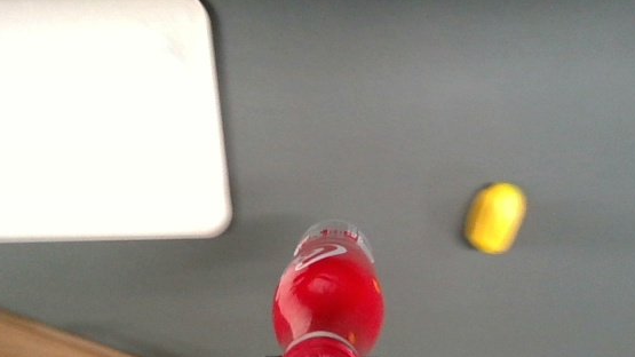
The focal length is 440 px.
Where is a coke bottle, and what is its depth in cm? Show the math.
Location: (327, 304)
Endpoints: (275, 330), (380, 330)
Size in the image = 380 - 275 = 105 px
Real size ≈ 4.5 cm
Depth = focal length * real size / size in the image = 440 * 4.5 / 105 = 18.9 cm
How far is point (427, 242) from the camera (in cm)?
53.8
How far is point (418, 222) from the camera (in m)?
0.530
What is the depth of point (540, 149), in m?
0.502
